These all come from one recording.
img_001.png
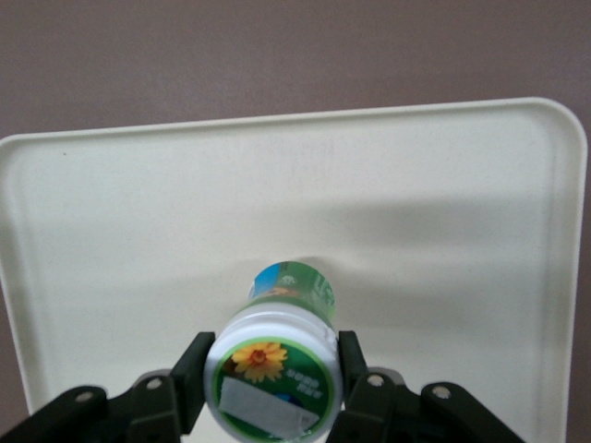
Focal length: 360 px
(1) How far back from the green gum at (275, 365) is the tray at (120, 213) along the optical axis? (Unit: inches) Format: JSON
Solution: {"answer_in": 4.6}
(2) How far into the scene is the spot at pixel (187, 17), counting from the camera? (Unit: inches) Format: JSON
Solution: {"answer_in": 8.7}
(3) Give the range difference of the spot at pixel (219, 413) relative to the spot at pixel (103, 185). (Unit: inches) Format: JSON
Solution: {"answer_in": -4.4}
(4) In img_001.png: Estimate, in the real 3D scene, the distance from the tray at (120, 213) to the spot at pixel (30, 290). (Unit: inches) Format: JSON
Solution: {"answer_in": 3.7}
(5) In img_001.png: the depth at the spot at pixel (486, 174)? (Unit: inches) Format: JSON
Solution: {"answer_in": 8.8}
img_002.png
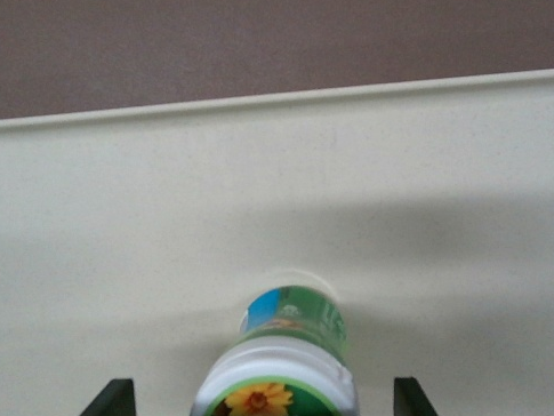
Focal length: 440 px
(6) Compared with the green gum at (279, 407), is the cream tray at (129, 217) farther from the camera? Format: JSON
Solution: {"answer": true}
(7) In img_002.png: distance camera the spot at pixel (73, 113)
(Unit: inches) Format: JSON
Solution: {"answer_in": 8.1}
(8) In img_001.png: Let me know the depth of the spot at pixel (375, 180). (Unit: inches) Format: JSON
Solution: {"answer_in": 9.0}
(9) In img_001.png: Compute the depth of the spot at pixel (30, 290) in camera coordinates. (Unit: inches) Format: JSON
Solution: {"answer_in": 10.2}
